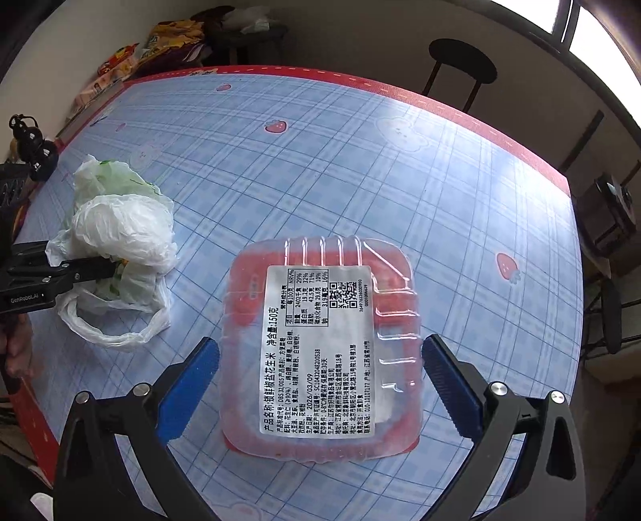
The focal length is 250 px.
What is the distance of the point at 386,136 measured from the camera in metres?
0.230

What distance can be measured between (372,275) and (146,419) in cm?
10.9

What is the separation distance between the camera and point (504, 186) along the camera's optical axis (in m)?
0.204

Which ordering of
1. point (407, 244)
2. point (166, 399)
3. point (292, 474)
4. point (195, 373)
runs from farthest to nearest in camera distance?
point (407, 244) → point (292, 474) → point (195, 373) → point (166, 399)

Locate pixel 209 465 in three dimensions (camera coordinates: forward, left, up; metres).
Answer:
(0.115, 0.075, -0.136)

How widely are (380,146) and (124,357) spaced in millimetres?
305

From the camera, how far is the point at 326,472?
11.5cm

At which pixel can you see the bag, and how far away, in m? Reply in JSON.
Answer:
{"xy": [119, 228], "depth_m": 0.117}

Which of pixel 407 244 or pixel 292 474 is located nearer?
pixel 292 474

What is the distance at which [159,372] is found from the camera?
0.142m

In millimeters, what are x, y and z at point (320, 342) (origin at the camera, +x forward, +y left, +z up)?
(103, 0, -33)

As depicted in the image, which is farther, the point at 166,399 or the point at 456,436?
the point at 456,436

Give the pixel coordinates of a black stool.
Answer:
(460, 64)

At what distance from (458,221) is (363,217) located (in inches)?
3.38

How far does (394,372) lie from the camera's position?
0.097 metres

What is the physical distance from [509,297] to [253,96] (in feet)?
1.251

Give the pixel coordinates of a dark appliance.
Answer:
(609, 209)

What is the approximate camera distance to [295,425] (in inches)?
3.50

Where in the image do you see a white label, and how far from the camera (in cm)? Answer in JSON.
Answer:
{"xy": [316, 400], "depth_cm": 9.3}

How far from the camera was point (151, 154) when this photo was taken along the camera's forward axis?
0.793 ft

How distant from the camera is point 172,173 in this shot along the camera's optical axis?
22.1cm
